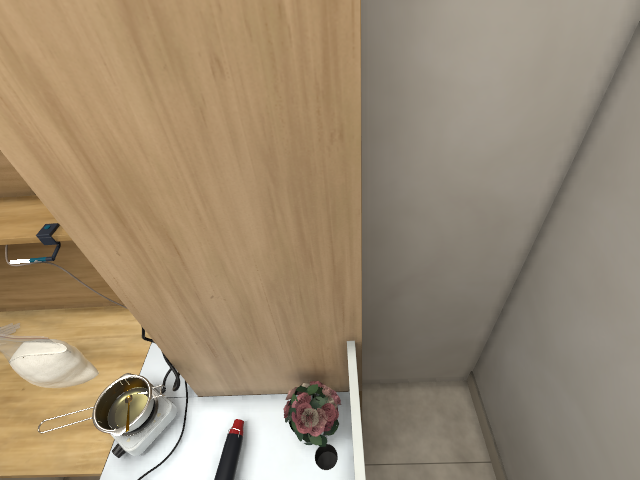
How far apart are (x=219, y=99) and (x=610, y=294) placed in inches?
34.23

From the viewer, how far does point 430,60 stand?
27.30 inches

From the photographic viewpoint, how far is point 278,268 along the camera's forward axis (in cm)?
60.8

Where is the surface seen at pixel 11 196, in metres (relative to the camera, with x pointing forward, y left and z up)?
(0.912, 0.804, 0.113)

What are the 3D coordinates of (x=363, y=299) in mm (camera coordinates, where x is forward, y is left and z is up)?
(1242, -154, -211)

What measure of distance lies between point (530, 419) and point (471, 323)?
13.84 inches

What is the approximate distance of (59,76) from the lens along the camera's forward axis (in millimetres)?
386

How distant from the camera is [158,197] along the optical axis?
0.50m

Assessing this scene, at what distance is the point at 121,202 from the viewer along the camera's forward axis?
508 mm

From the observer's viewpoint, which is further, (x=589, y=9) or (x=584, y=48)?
(x=584, y=48)

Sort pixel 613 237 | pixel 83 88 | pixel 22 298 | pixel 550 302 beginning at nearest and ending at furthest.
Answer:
pixel 83 88 < pixel 613 237 < pixel 550 302 < pixel 22 298

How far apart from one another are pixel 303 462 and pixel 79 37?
91.8 cm

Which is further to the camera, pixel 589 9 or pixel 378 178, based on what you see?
pixel 378 178

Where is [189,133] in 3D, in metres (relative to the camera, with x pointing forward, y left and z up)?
(0.433, 0.161, 0.132)

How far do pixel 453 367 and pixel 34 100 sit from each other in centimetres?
169.5

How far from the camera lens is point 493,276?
1154mm

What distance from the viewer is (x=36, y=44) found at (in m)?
0.36

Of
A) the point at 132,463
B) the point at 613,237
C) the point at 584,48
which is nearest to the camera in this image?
the point at 584,48

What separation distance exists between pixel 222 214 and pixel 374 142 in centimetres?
44.4

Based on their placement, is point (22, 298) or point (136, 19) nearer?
point (136, 19)

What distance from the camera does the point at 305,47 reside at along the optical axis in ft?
1.20

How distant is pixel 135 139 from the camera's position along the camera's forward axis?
0.44m

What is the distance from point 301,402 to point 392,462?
0.94 meters
